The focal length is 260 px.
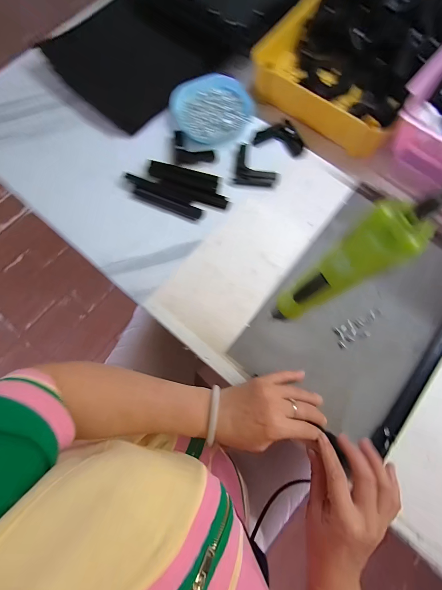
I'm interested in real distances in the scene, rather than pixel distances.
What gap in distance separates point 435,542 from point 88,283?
126.5 cm

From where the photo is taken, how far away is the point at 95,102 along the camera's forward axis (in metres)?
0.49

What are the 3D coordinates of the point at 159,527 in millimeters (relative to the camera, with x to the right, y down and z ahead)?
(-49, 182, 206)

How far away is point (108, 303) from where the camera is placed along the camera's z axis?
3.729 feet

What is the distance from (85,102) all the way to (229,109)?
27.2 cm

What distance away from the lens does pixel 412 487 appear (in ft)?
1.15

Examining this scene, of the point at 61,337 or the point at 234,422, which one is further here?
the point at 61,337

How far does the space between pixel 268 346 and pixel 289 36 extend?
1.870 feet

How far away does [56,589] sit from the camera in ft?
0.49

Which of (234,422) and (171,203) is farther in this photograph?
(171,203)

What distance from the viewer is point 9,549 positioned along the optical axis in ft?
0.49

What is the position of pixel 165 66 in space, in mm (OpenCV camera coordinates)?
(-97, -403, 464)

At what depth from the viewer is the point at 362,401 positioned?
365mm

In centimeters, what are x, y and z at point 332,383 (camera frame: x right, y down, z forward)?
(15.9, 12.7, 37.5)

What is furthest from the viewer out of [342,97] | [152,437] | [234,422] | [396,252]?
[342,97]

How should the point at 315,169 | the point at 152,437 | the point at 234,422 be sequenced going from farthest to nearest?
the point at 315,169 > the point at 152,437 > the point at 234,422

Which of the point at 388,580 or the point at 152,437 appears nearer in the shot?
the point at 152,437

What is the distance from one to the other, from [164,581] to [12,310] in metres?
1.32

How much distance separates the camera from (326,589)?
0.27 meters

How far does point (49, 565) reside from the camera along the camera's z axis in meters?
0.15

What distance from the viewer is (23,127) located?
1.544ft

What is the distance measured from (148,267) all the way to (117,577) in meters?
0.34

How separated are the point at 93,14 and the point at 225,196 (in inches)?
18.86
